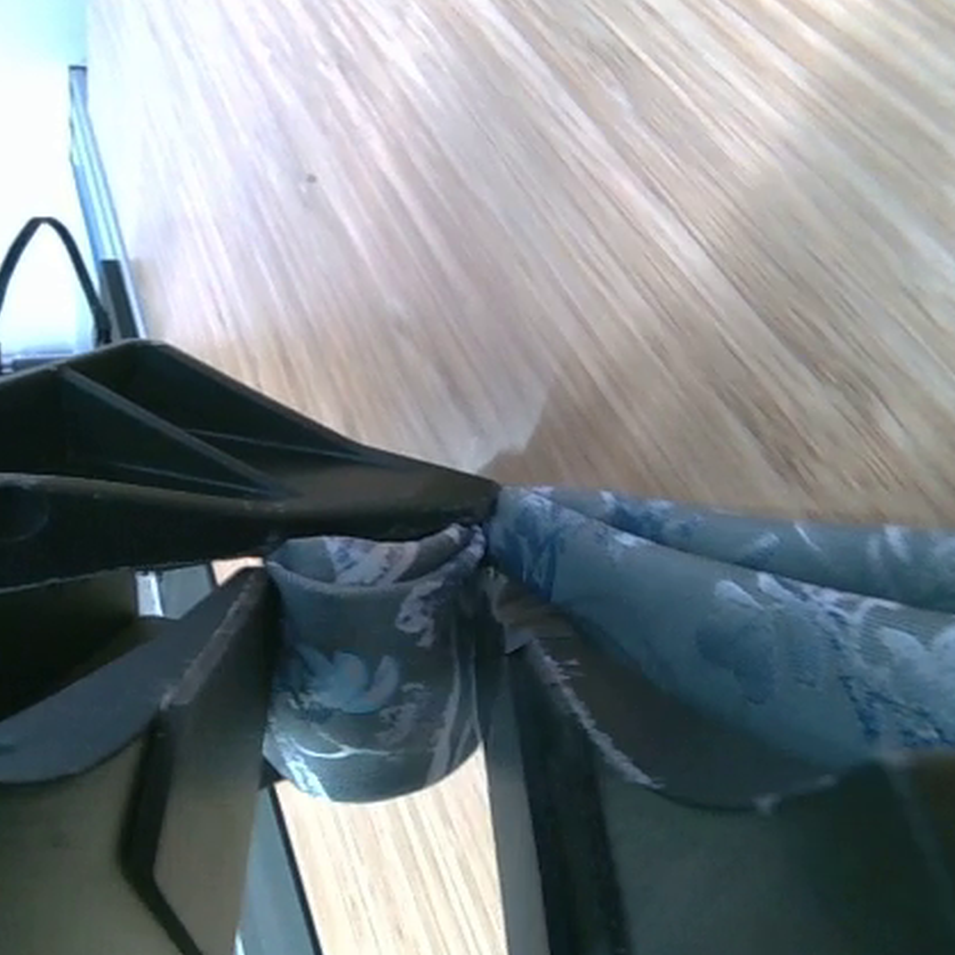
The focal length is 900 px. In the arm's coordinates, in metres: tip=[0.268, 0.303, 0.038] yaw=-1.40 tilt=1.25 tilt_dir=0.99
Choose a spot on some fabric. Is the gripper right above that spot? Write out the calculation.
Fabric: at (835, 643)
Where the gripper would land: (514, 571)
Gap right in the image ≈ 0.074 m
Gap up in the image ≈ 0.014 m (measured parallel to the ground, though from here the point appears below the landing spot)
Image right, in the arm's axes = (cos(yaw), sin(yaw)) = (cos(-1.40), sin(-1.40)) = (0.170, -0.985)
Image up, in the arm's axes = (-sin(yaw), cos(yaw)) = (0.985, 0.170)
Move = gap right × image right + gap up × image up = 0.074 × (0.170, -0.985) + 0.014 × (0.985, 0.170) = (0.026, -0.071) m
Target = tip + move = (0.268, 0.303) + (0.026, -0.071) = (0.294, 0.232) m
Length of the move = √(0.026² + (-0.071)²) = 0.076 m
Lined up (within 0.02 m)? 0.076 ≥ 0.02, so no
